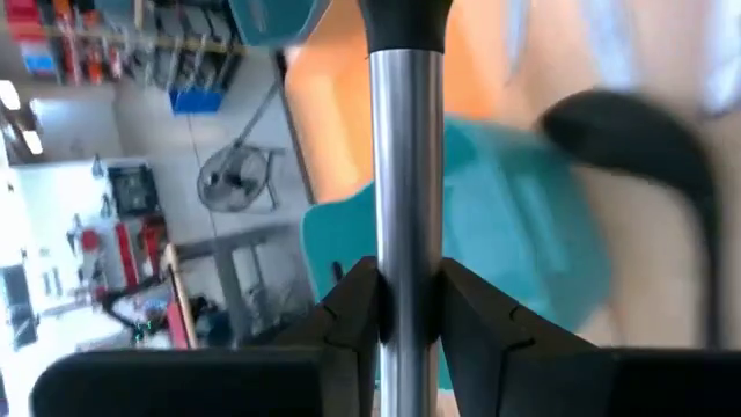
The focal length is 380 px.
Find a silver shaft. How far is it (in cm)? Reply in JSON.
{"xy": [405, 68], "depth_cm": 8.2}
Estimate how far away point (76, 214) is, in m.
3.329
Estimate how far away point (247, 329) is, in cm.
264.9
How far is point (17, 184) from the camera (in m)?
3.186
